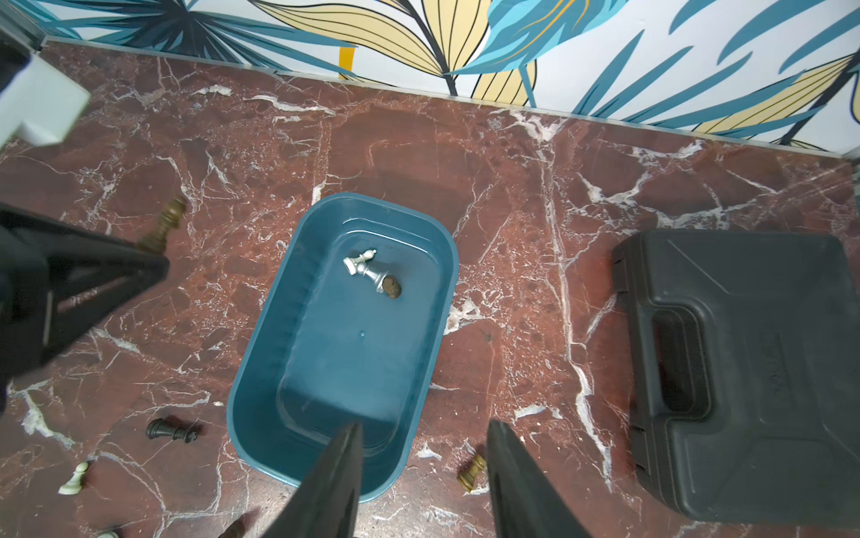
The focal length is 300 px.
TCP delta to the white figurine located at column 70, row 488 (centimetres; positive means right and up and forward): -35.4, -23.5, 11.2
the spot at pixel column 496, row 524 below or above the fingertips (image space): below
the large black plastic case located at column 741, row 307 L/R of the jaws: right
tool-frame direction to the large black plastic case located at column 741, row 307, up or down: down
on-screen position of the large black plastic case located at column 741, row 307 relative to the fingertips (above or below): above
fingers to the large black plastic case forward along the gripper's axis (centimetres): 16.7
